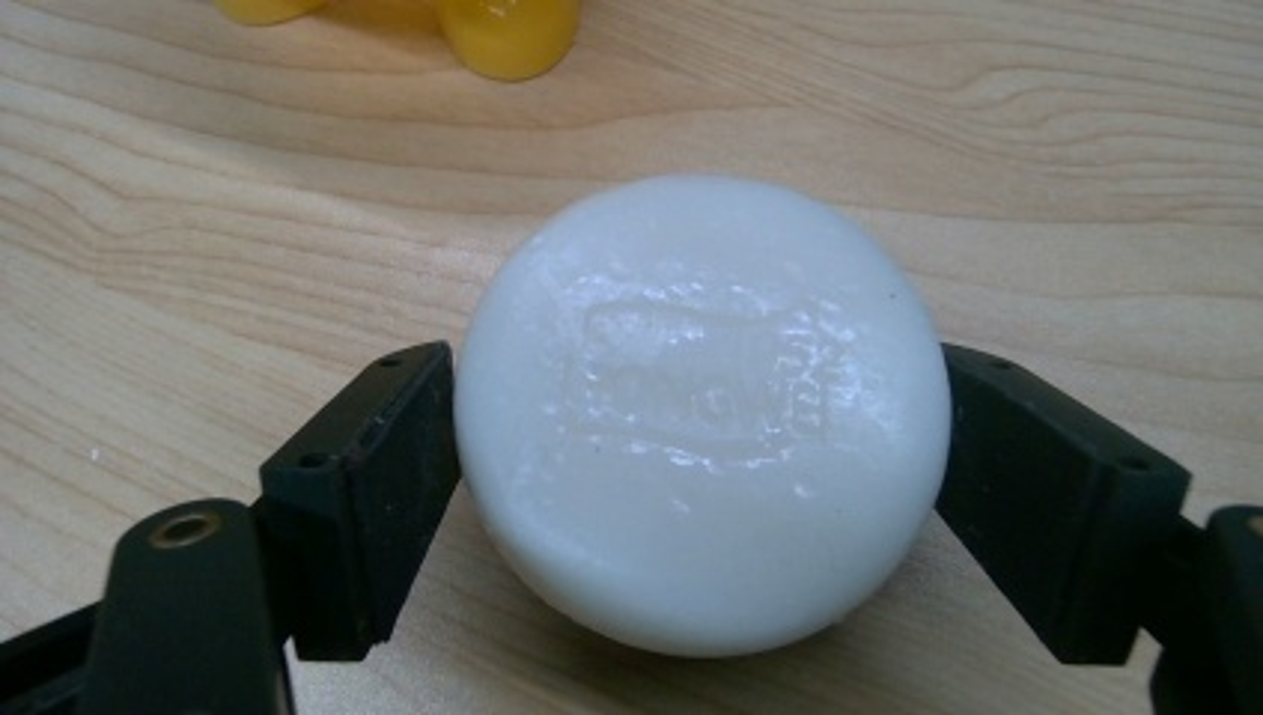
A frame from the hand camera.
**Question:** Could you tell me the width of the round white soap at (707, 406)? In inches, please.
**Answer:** 2.3 in.

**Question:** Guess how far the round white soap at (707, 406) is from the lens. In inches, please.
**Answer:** 2.9 in.

